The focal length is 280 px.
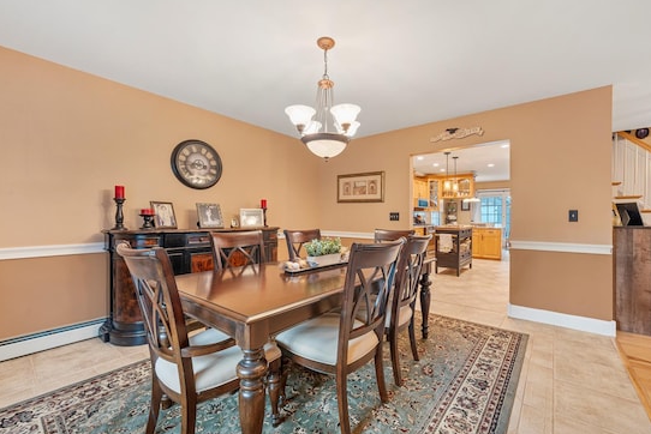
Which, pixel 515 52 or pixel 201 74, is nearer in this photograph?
pixel 515 52

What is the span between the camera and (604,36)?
197 cm

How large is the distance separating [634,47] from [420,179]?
5766 millimetres

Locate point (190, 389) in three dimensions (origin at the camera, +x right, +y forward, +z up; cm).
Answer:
(-54, 114, -71)

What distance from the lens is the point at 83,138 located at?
271 centimetres

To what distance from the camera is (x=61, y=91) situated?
2.63 m

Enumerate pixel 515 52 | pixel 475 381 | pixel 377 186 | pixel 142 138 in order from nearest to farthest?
pixel 475 381
pixel 515 52
pixel 142 138
pixel 377 186

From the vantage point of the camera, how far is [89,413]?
162cm

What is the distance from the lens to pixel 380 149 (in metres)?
4.31

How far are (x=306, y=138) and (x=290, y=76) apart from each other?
3.06 ft

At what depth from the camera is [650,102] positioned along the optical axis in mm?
3028

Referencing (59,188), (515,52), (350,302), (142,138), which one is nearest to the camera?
(350,302)

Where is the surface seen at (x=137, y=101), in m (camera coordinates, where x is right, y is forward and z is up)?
(-1.87, 3.02, 1.15)

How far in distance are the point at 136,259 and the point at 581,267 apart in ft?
12.2

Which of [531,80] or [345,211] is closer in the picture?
[531,80]

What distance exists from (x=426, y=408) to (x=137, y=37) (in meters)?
3.17

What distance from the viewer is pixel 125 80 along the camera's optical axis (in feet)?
9.46

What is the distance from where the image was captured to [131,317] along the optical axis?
8.31 ft

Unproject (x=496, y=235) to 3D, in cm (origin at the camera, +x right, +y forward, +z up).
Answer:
(453, 710, -51)

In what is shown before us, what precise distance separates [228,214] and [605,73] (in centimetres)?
414

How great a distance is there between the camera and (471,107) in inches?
127

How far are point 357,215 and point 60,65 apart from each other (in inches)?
143

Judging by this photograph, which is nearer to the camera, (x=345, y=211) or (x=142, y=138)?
(x=142, y=138)
